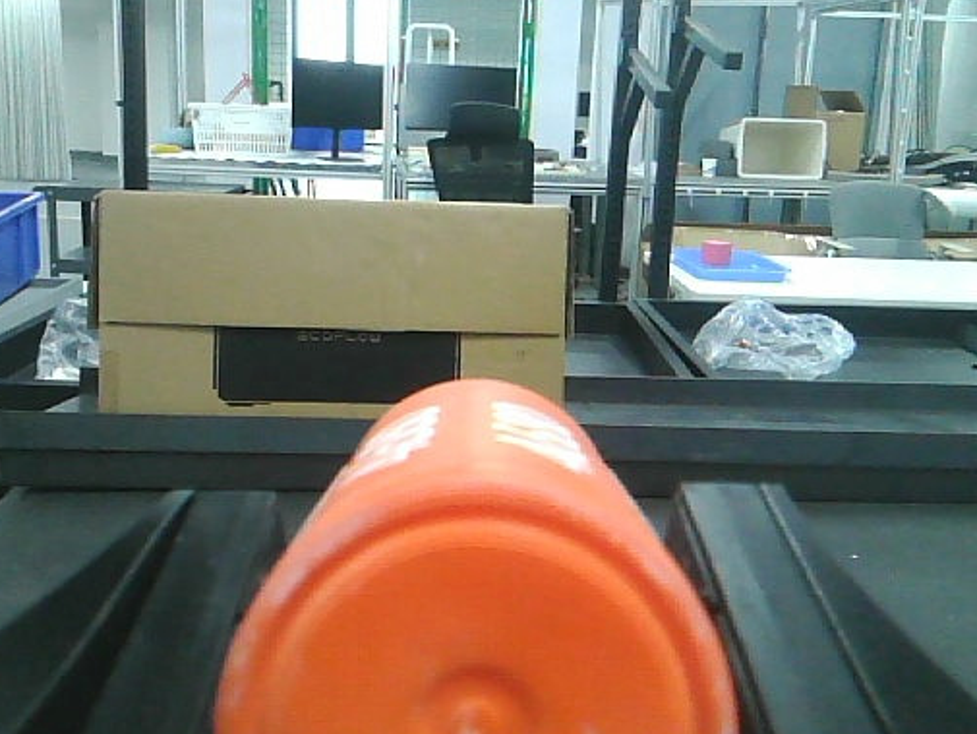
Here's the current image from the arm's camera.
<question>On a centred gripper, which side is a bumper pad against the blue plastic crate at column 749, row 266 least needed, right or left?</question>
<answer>left</answer>
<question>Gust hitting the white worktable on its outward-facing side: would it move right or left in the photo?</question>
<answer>left</answer>
